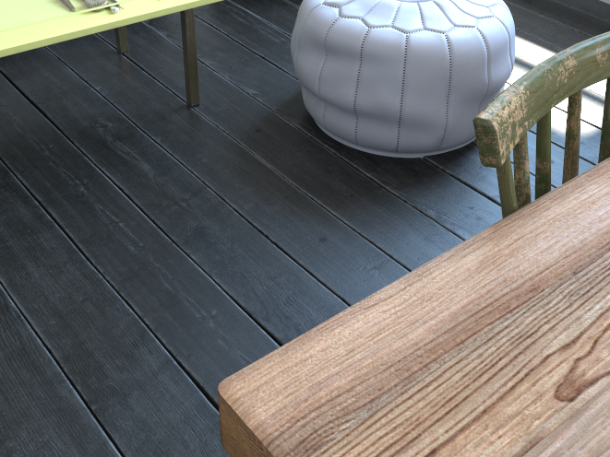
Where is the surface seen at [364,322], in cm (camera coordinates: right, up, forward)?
(5, -7, 65)

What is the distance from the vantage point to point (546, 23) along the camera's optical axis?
2.86 metres

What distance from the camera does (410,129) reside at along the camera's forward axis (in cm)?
204

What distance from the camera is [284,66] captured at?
2542 millimetres

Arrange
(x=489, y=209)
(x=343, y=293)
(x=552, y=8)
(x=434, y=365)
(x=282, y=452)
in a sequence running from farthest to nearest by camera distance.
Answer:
(x=552, y=8)
(x=489, y=209)
(x=343, y=293)
(x=434, y=365)
(x=282, y=452)

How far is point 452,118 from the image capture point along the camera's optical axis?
203 centimetres

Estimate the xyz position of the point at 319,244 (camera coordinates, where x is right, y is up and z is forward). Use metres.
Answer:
(0.03, -0.04, 1.86)

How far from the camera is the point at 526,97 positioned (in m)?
0.76

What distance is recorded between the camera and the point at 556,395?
60cm

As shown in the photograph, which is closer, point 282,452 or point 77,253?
point 282,452

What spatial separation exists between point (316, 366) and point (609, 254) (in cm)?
29

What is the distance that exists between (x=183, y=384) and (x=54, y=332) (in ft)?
0.97

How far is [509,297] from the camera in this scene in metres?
0.68

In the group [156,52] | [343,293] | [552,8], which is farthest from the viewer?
[552,8]

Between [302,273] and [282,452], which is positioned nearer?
[282,452]

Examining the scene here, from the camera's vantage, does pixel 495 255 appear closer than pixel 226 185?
Yes

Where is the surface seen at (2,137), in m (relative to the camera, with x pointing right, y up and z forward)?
(-0.80, 0.24, 2.19)

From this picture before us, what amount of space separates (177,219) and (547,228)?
4.23 feet

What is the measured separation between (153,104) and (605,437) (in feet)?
6.41

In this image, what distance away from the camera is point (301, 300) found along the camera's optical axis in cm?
171

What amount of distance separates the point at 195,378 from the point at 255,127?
0.89 m

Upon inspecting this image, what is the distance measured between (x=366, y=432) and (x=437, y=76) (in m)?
1.49

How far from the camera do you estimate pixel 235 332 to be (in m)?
1.64
